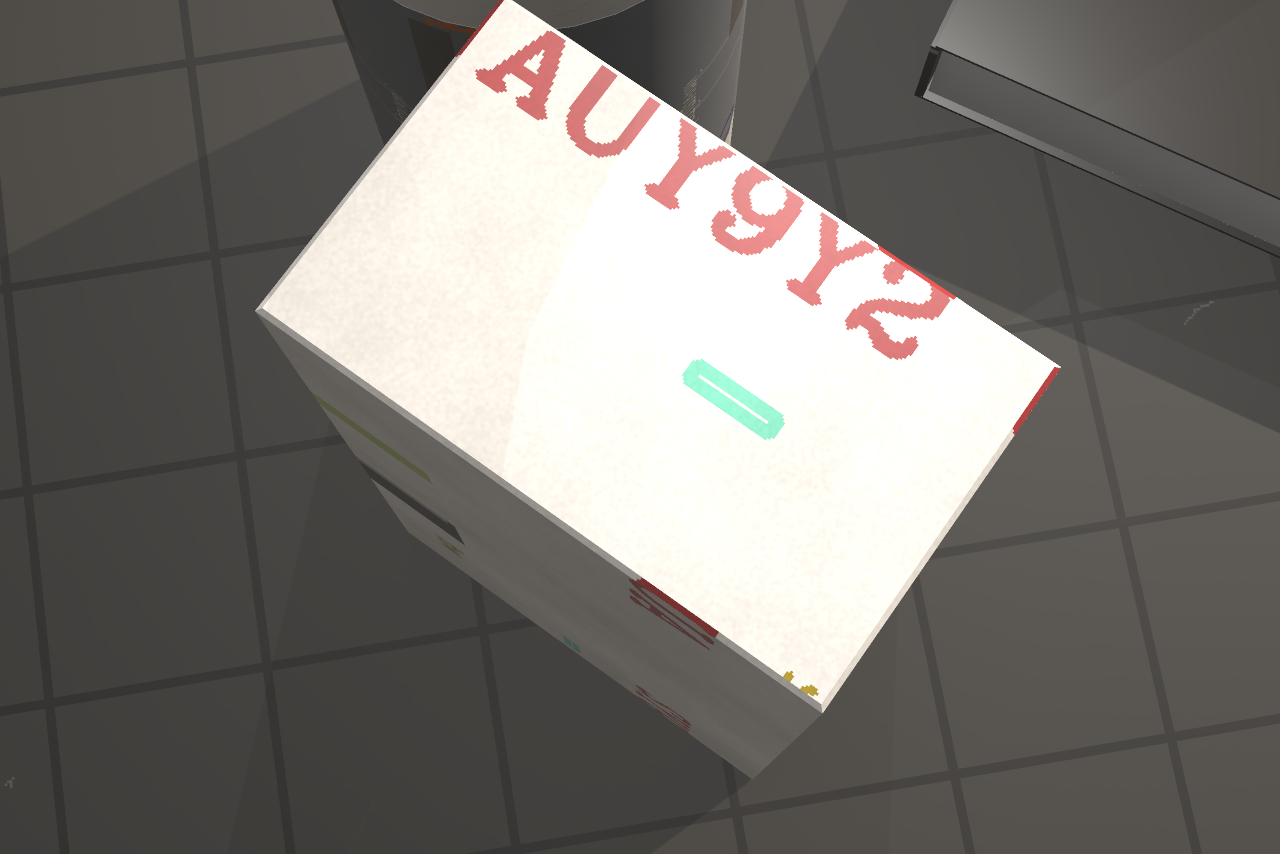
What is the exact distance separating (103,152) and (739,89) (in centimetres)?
14.7

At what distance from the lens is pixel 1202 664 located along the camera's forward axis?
42.8cm

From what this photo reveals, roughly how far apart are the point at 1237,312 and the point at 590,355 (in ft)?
0.758

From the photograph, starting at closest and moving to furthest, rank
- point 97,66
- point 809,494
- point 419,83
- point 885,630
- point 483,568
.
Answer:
point 809,494
point 419,83
point 483,568
point 885,630
point 97,66

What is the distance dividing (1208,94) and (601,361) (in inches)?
8.52

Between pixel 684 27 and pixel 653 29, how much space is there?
10mm

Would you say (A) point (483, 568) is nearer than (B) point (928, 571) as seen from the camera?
Yes

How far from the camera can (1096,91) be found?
1.399 feet

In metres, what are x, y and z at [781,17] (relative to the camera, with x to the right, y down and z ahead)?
(0.033, -0.095, 0.462)

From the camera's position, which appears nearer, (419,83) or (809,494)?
(809,494)

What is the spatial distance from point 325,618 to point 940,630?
0.133 metres

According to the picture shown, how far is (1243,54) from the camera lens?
0.428 meters

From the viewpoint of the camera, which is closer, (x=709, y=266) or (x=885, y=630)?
(x=709, y=266)

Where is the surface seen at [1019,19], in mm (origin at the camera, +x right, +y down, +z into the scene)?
(82, -88, 430)

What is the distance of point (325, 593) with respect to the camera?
1.418ft

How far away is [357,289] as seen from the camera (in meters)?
0.265

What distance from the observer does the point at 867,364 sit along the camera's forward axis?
10.33 inches

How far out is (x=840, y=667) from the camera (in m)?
0.253

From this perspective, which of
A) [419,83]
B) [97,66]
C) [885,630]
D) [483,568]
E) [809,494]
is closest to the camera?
[809,494]

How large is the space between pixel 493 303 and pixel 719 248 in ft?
0.102

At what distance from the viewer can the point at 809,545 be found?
257 millimetres

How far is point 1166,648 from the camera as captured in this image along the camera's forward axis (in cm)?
42.9

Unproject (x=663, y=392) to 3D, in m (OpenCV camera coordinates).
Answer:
(0.003, -0.005, 0.262)
